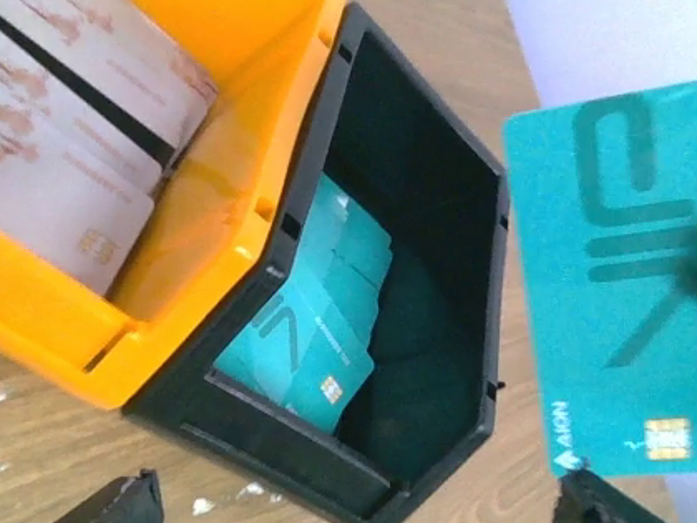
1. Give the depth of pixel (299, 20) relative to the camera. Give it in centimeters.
It's about 26.5 centimeters away.
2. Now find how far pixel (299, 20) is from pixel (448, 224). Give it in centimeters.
Roughly 12.3 centimeters.
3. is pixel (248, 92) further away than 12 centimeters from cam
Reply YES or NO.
YES
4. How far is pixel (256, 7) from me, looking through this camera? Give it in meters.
Somewhere near 0.270 meters.
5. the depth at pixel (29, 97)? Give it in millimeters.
It's 222 millimeters away.
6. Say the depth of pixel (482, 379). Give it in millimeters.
The depth is 260 millimeters.
